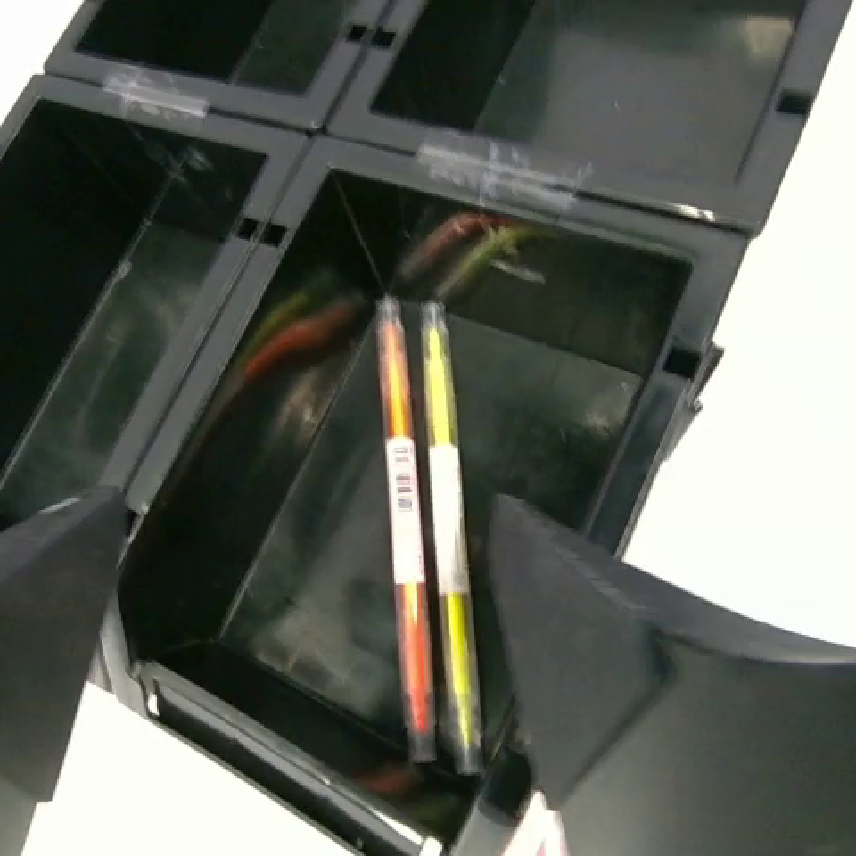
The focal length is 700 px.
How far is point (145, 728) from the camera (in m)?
0.247
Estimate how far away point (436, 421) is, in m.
0.240
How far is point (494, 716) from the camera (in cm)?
21.4
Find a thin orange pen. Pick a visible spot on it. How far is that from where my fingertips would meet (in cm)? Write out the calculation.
Where the fingertips would meet: pixel (302, 513), depth ≈ 14.9 cm
Thin orange pen: pixel (400, 518), depth ≈ 23.2 cm
Ahead = object depth - fingertip depth = 23.2 - 14.9 = 8.3 cm
Right of the fingertips ≈ 2.9 cm
Down from the fingertips ≈ 1.1 cm
Total distance = √(ahead² + right² + down²) = √(8.3² + 2.9² + 1.1²) = 8.9 cm
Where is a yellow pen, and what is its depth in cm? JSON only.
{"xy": [444, 518], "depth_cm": 23.0}
